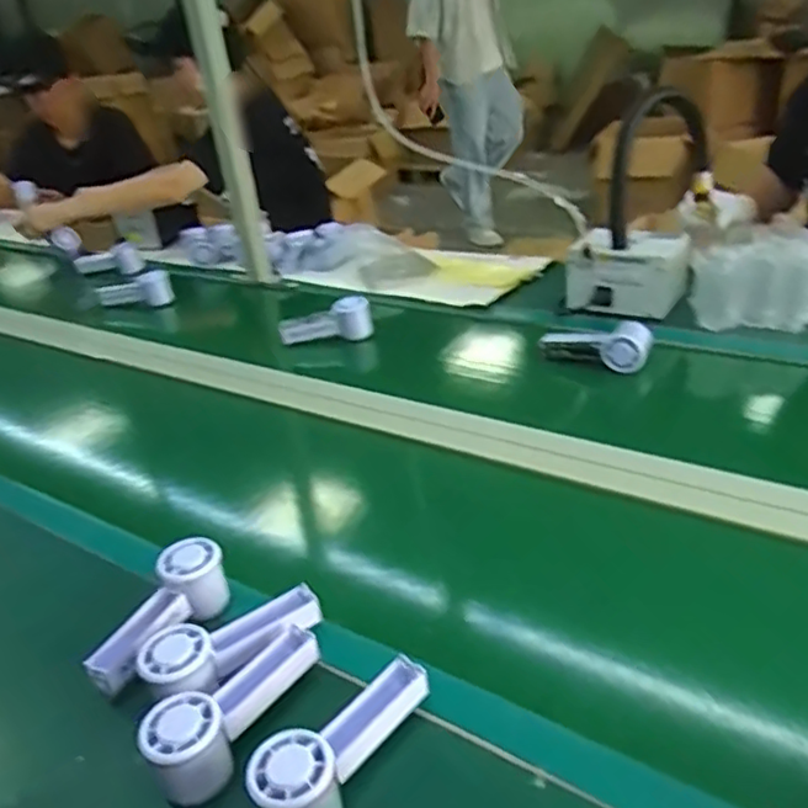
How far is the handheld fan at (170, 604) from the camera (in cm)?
68.4
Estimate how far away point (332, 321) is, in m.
1.250
